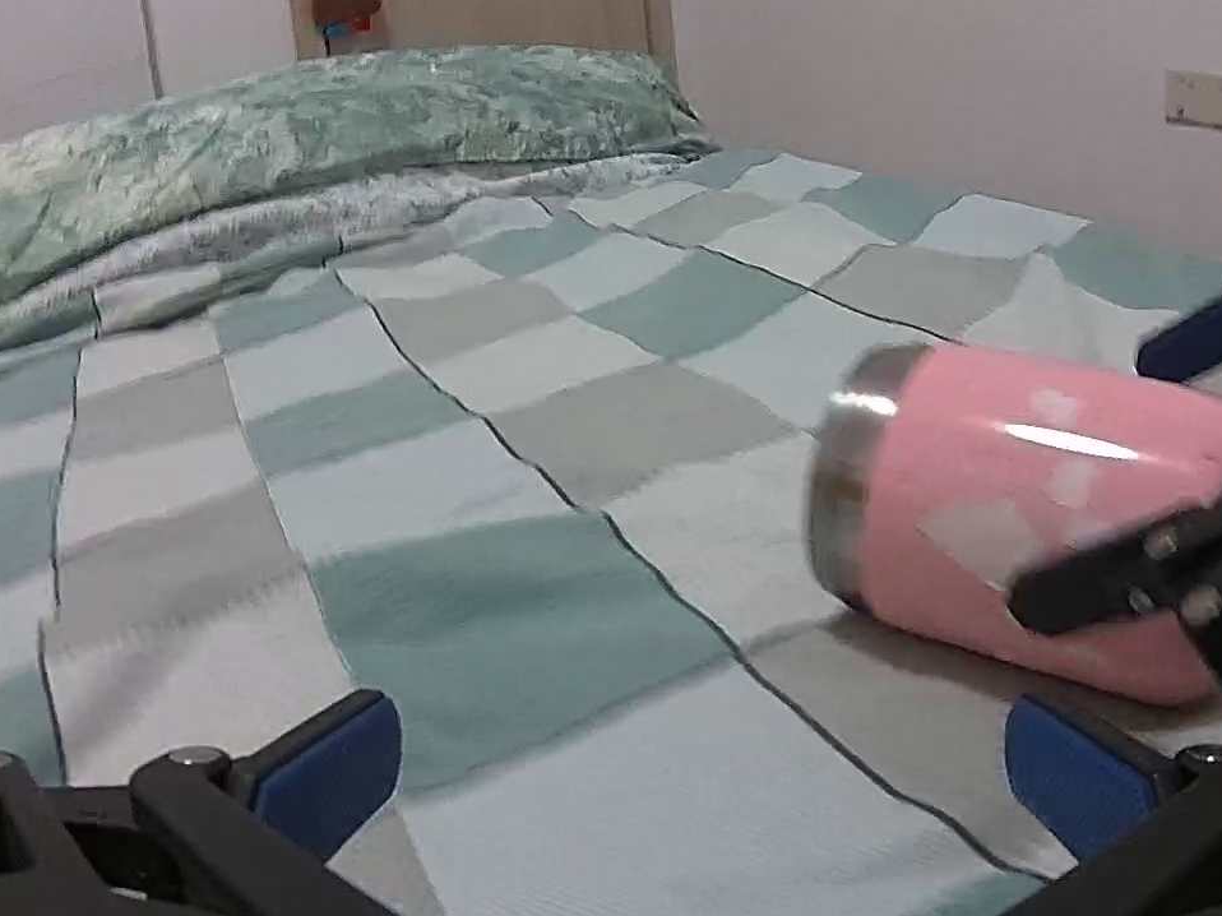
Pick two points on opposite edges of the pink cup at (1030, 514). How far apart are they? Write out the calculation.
Physical size ≈ 7.7 cm
Edges: (998, 660), (1064, 363)
Size in the image = √((1064 - 998)² + (660 - 363)²) = 304 px
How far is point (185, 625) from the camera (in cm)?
27.8
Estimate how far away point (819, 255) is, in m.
0.550
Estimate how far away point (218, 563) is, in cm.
31.5
